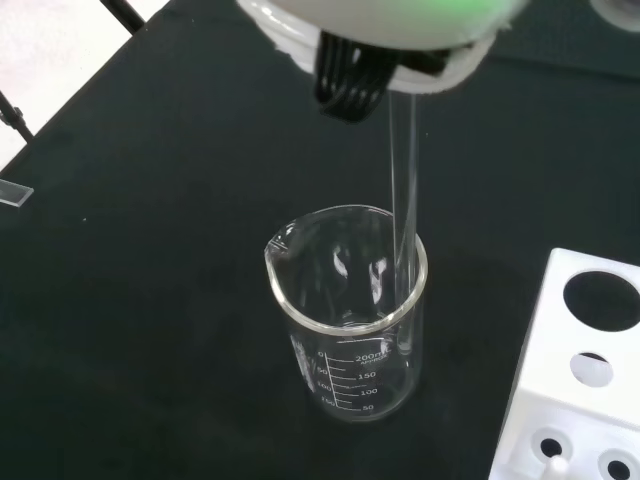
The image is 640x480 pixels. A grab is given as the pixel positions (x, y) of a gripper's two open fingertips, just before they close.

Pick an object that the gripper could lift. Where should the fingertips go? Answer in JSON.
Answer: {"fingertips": [[253, 315], [446, 288]]}

